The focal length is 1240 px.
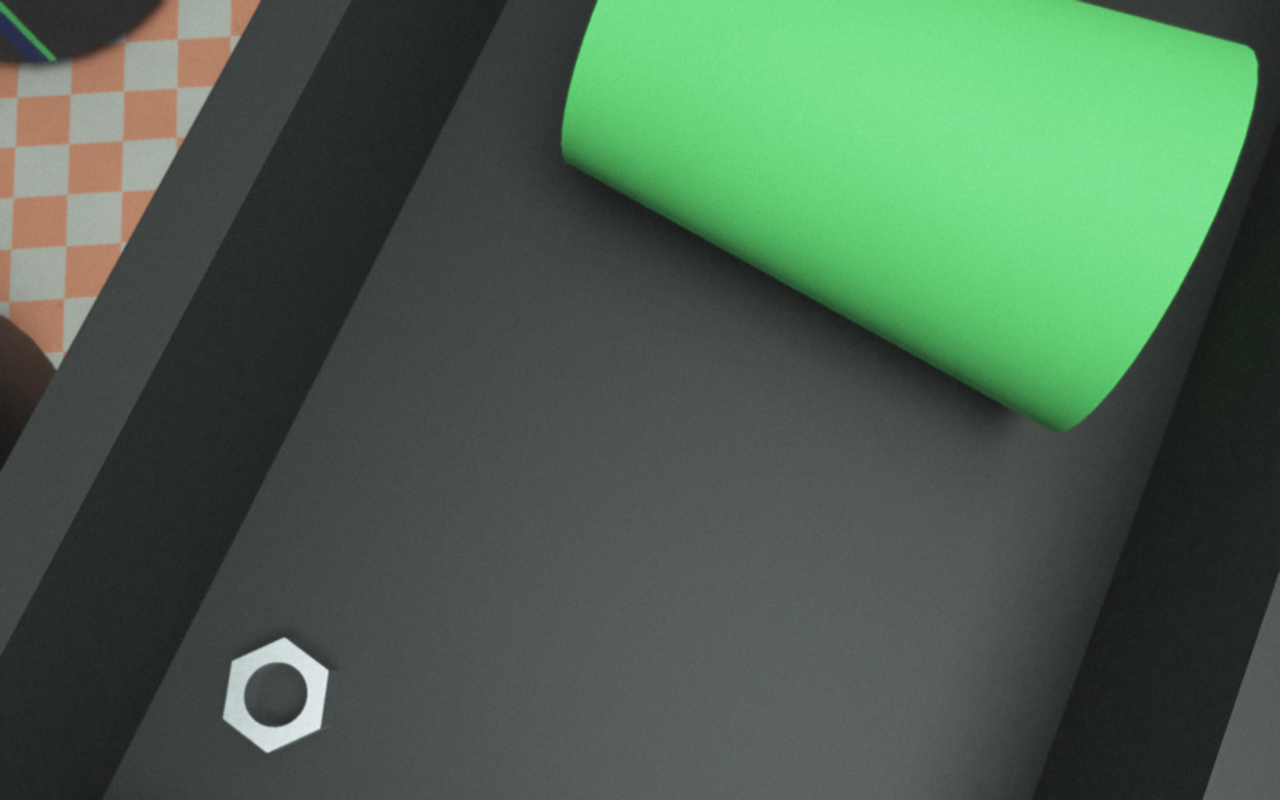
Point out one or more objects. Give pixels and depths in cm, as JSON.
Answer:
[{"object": "cup", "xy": [931, 166], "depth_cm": 20.6}]

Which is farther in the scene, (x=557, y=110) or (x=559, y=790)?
(x=557, y=110)

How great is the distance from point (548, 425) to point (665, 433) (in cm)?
2.5

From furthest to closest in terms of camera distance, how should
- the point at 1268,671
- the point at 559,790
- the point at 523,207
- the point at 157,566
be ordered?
the point at 523,207 → the point at 559,790 → the point at 157,566 → the point at 1268,671

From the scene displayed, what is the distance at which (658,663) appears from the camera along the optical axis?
10.14 inches

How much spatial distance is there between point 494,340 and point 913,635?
0.109 meters

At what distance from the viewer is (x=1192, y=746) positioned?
0.635 ft

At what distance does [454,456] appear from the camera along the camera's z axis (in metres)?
0.266

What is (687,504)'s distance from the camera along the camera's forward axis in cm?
26.4

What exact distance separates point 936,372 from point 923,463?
20mm

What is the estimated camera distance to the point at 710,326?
0.272 metres

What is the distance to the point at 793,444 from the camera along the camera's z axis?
0.267 metres

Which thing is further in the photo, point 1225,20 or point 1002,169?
point 1225,20

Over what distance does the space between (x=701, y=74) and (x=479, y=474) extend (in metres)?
0.099

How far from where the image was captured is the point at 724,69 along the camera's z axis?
0.699 ft

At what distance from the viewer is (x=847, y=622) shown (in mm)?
259

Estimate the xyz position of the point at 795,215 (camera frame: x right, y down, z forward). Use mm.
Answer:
(27, -32, 219)

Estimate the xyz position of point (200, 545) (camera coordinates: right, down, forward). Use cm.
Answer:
(-8.7, 2.9, 24.6)
